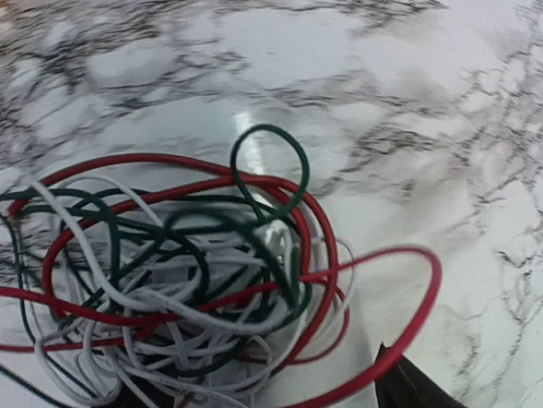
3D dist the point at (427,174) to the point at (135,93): 12.1 cm
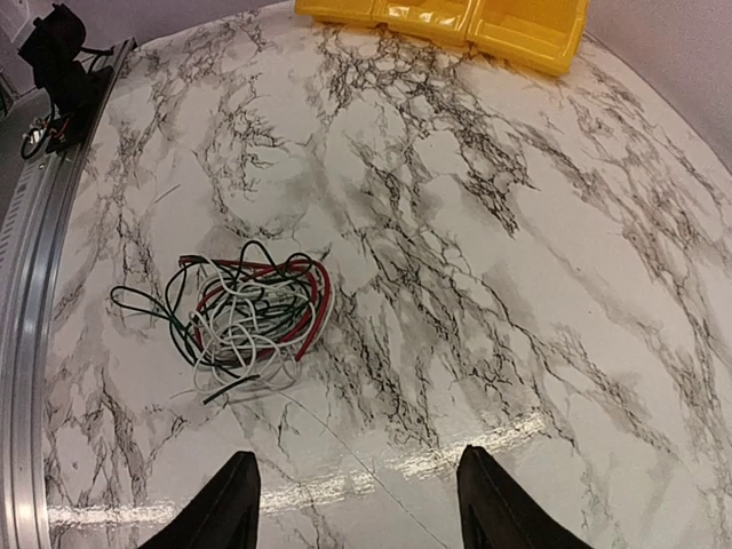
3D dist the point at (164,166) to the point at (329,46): 25.2 cm
